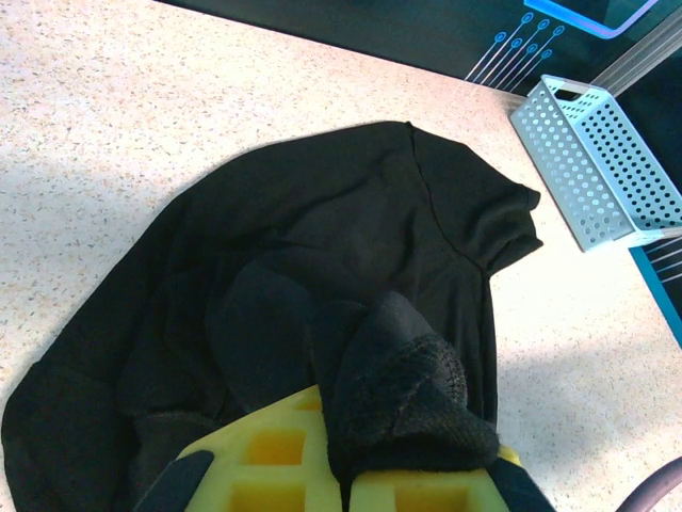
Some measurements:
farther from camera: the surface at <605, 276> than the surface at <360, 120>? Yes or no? yes
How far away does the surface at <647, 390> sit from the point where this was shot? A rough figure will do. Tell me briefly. The z-distance from the camera to the surface at <647, 390> is 54 cm.
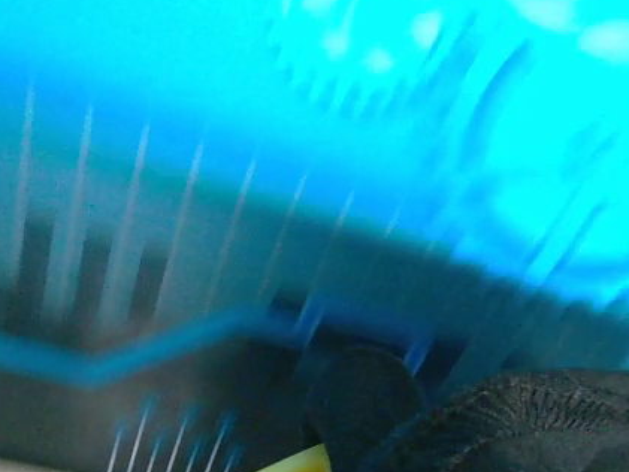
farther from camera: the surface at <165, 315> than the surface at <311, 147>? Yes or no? yes
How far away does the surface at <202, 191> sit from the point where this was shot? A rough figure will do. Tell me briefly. The z-distance from the camera to the surface at <202, 191> is 43 cm.
